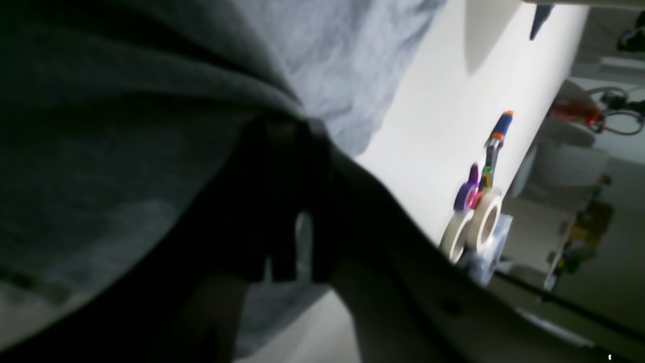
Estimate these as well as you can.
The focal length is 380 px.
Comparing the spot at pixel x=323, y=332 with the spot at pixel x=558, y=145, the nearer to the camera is the spot at pixel x=323, y=332.
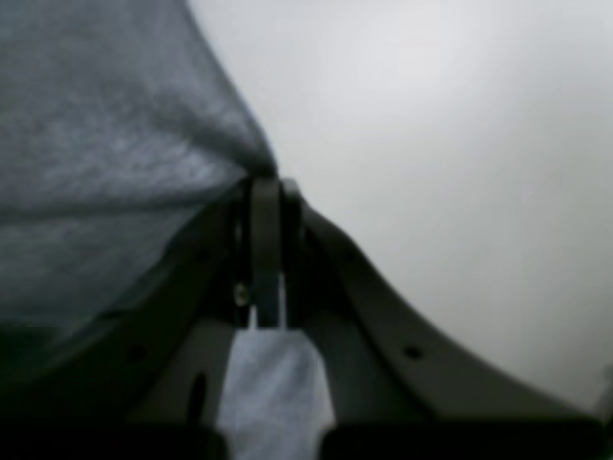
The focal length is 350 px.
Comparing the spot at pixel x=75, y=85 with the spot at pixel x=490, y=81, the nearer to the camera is the spot at pixel x=75, y=85.
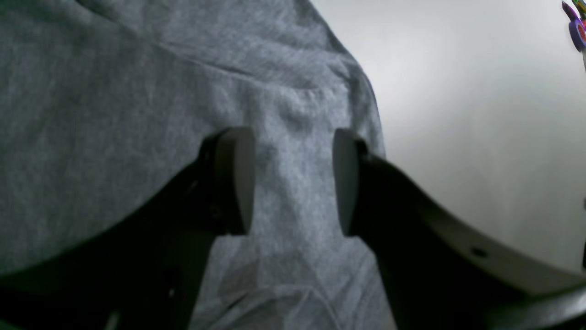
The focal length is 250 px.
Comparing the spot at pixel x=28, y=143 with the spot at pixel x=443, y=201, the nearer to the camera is the spot at pixel x=28, y=143.
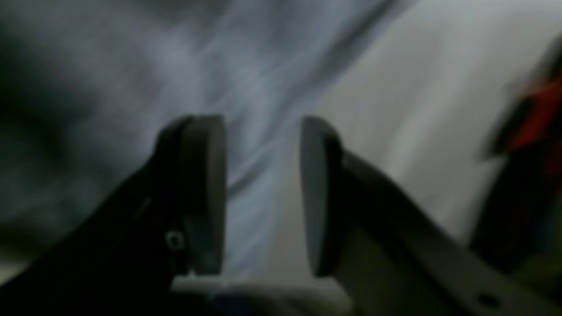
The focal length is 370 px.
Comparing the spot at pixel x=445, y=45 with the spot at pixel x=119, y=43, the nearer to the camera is the spot at pixel x=119, y=43.
